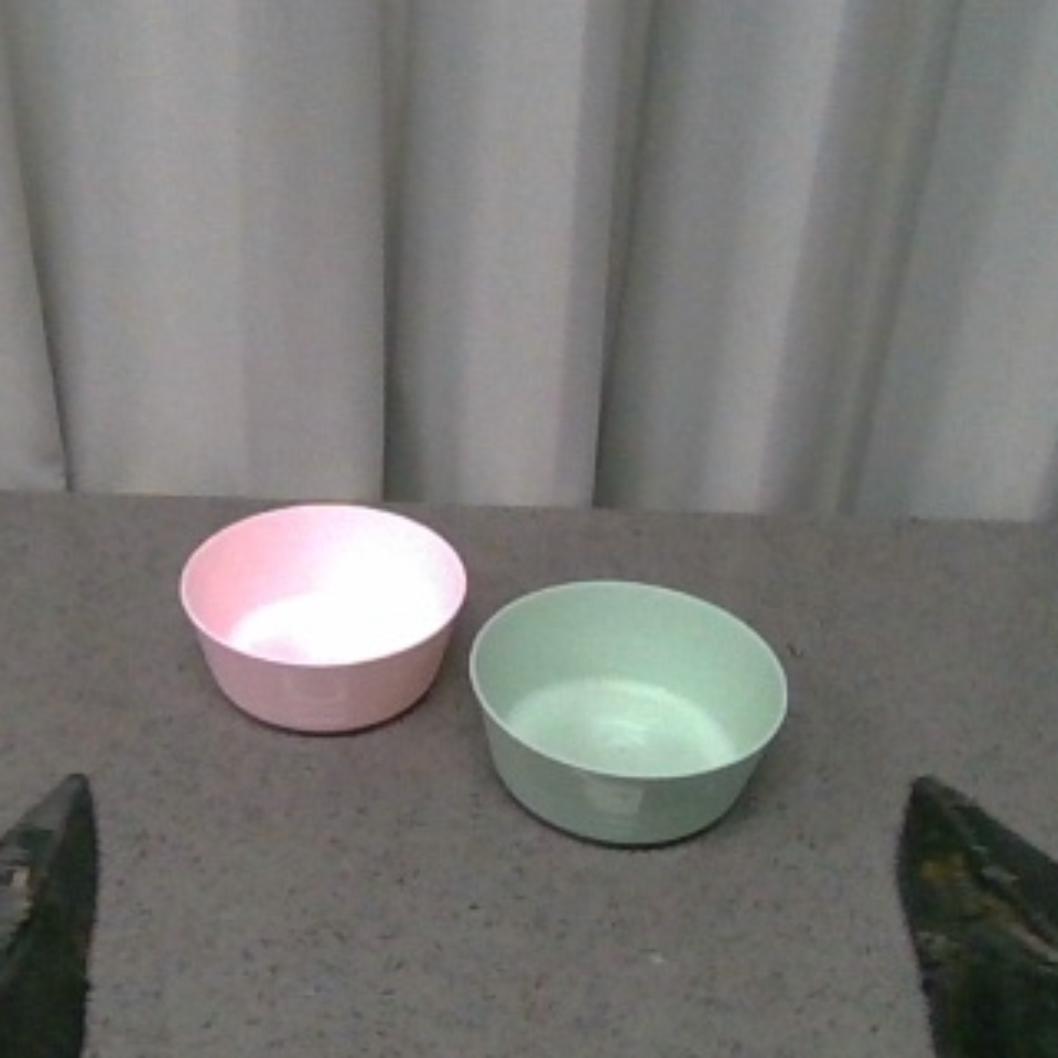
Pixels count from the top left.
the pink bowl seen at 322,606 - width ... 0.112 meters
